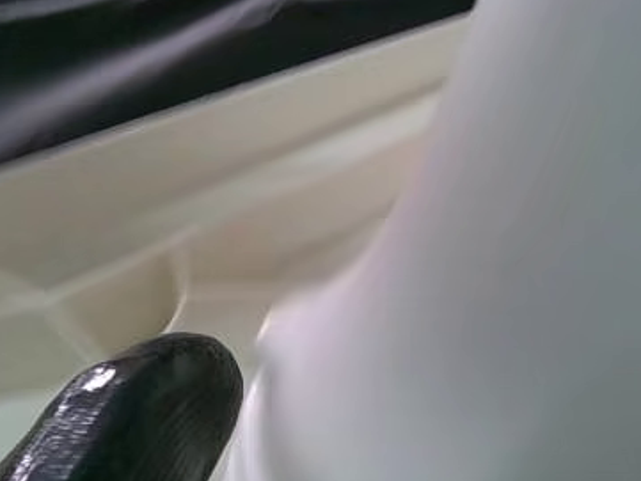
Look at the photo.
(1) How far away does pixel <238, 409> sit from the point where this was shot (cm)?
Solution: 8.6 cm.
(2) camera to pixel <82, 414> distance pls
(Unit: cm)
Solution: 6.8 cm.
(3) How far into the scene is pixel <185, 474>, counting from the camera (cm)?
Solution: 8.1 cm.
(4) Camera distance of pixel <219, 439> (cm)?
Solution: 8.8 cm.
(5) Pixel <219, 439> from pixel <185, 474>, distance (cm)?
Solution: 0.8 cm.
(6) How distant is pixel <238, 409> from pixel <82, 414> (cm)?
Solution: 2.2 cm.
